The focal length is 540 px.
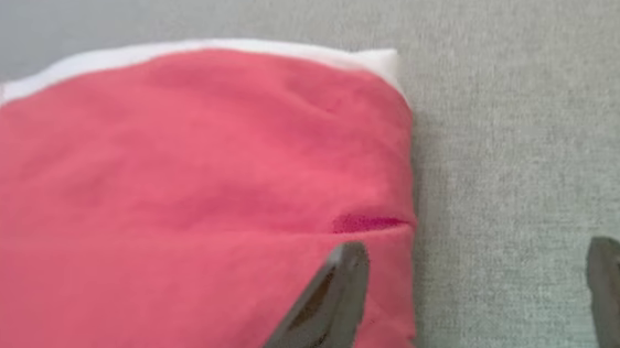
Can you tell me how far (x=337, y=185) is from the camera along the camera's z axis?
14.6 cm

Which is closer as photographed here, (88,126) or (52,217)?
(52,217)

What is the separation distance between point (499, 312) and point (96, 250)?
0.101m

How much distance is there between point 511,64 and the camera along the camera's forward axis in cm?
20.5

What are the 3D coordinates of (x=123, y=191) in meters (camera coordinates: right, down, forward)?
(-0.047, 0.005, 0.160)

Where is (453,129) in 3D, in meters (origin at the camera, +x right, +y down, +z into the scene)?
(0.051, -0.017, 0.192)

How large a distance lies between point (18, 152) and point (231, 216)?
76 mm

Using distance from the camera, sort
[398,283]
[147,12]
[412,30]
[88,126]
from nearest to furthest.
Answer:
[398,283] < [88,126] < [412,30] < [147,12]

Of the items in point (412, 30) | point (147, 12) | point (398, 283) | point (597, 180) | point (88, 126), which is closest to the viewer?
point (398, 283)

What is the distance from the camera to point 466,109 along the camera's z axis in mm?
196

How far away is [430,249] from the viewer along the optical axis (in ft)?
0.536

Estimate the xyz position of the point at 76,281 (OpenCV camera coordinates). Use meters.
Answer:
(-0.050, 0.024, 0.138)

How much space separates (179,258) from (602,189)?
4.74 inches

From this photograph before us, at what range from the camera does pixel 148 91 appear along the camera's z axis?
7.33 inches

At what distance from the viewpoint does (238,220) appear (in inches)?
5.73

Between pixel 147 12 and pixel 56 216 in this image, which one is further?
pixel 147 12

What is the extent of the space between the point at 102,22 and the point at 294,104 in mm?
204

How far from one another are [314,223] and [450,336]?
0.049 m

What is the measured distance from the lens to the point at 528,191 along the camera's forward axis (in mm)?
163

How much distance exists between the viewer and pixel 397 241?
5.45 inches

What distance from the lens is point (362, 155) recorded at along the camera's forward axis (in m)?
0.153

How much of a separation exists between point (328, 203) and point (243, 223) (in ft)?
0.070

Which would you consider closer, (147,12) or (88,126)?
(88,126)
